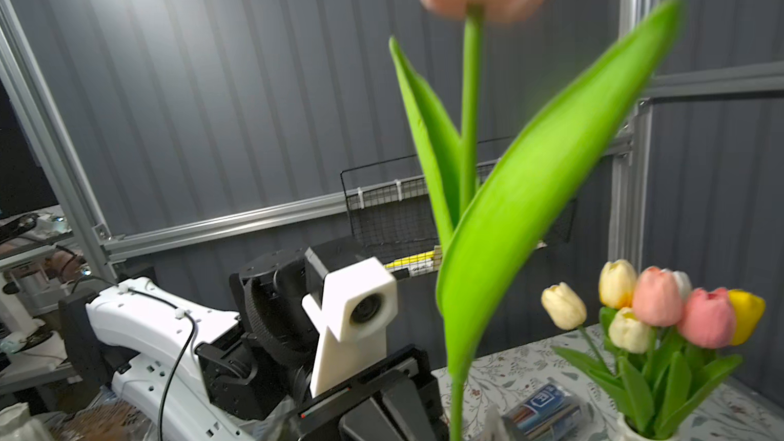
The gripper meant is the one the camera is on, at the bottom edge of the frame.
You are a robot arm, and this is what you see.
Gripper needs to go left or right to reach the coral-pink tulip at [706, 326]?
right
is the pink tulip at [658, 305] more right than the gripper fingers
yes
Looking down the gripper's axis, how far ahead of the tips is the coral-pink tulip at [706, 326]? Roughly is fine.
0.16m
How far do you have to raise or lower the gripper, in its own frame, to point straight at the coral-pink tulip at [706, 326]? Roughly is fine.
0.09m down
